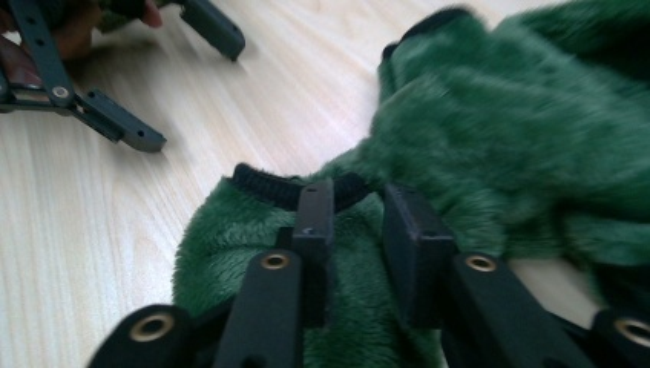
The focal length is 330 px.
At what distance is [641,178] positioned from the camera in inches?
4.41

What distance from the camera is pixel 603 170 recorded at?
11.7cm

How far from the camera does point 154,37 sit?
251 mm

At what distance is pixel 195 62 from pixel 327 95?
0.102m

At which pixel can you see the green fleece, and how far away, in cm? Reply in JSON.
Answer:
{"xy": [521, 131], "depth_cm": 12.7}

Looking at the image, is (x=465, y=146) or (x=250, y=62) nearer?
(x=465, y=146)

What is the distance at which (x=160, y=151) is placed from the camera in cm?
19.3

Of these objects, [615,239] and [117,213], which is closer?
[615,239]

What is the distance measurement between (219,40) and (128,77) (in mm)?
77

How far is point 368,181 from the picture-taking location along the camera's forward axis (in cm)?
12.7

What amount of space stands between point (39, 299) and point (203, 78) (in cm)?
15.0

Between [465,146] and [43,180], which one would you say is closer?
[465,146]

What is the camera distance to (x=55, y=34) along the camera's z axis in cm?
19.7

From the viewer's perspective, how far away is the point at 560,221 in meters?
0.115

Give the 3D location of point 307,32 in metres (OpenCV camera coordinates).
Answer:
(-0.011, -0.105, 0.228)

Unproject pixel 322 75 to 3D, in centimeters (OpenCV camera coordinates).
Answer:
(-0.1, -6.7, 20.5)

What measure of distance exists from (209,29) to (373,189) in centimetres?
15.4

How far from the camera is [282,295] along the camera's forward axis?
60 mm
